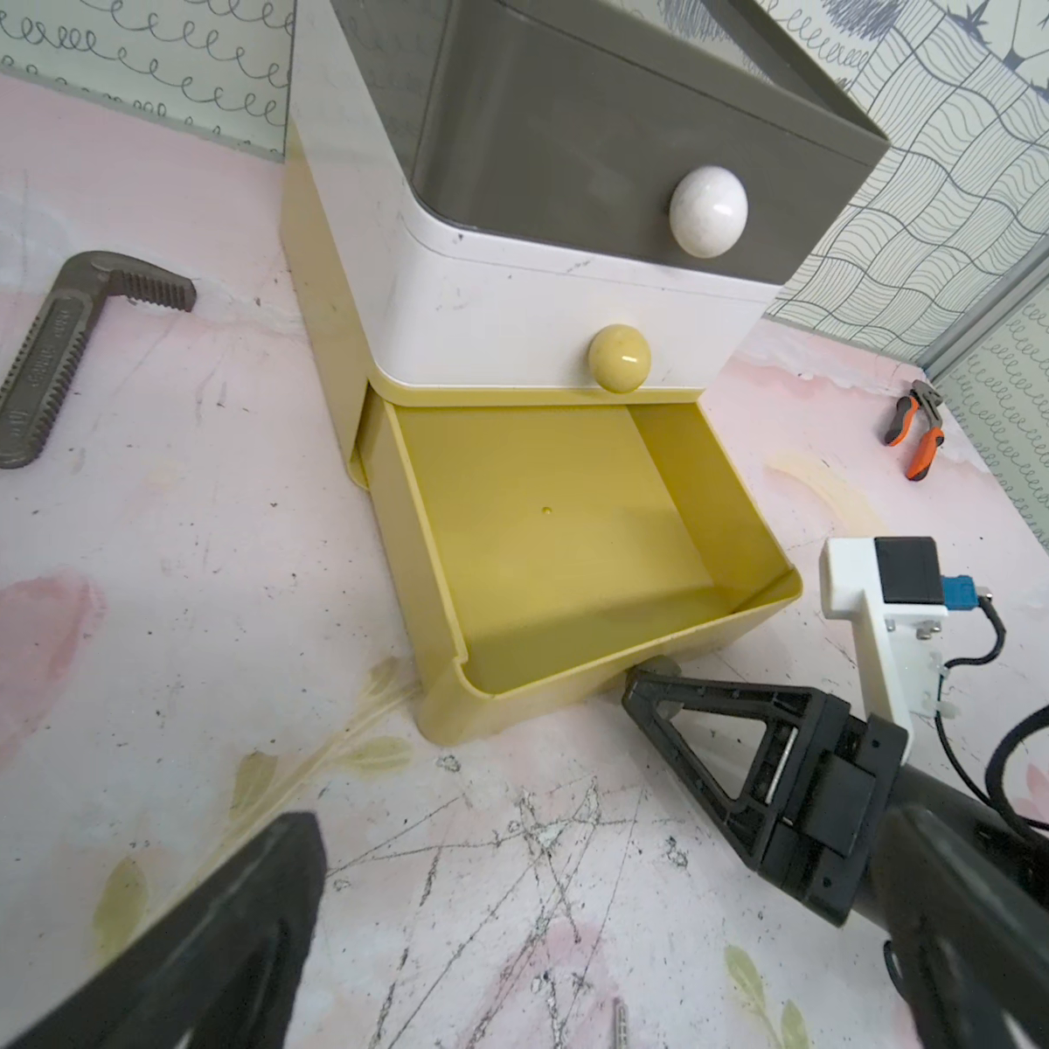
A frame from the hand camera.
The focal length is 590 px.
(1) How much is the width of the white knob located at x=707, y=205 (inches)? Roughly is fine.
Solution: approx. 1 inch
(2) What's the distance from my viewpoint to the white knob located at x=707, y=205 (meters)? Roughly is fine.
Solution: approx. 0.21 meters
